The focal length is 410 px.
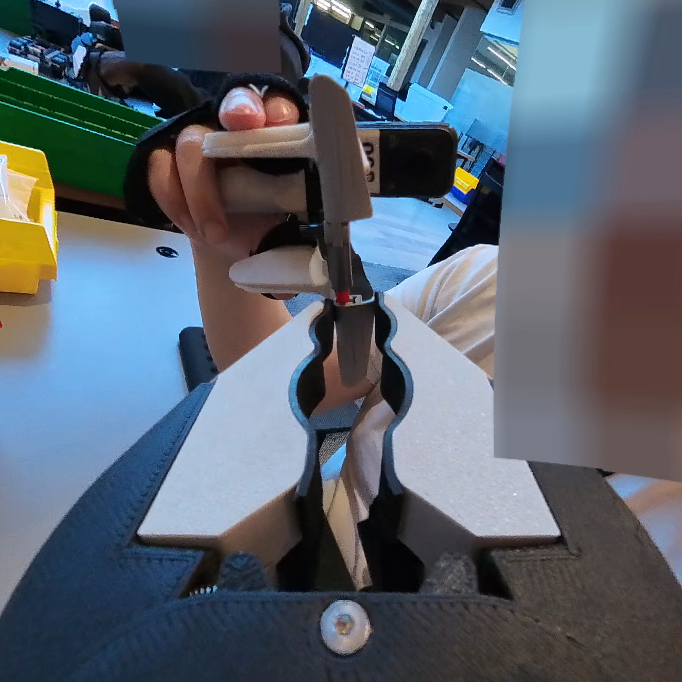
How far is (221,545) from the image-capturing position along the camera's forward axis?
6.4cm

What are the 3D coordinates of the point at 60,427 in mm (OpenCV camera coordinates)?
(-264, 82, 407)

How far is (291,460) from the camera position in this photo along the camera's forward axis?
0.077m

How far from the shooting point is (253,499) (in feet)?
0.230

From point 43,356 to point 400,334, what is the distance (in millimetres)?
482

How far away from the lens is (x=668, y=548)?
26.9 cm

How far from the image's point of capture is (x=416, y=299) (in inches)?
17.20

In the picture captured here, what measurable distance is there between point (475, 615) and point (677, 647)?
0.026 m

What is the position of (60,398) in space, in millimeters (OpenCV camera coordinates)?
(-279, 58, 431)

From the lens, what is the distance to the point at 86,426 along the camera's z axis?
417 millimetres

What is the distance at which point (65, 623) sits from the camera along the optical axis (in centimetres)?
5.6

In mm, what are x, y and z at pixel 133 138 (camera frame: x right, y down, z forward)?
(-403, -399, 833)

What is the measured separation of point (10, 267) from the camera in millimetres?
485

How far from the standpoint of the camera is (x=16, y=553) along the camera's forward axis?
1.044ft

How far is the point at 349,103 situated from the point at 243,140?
6.4 cm
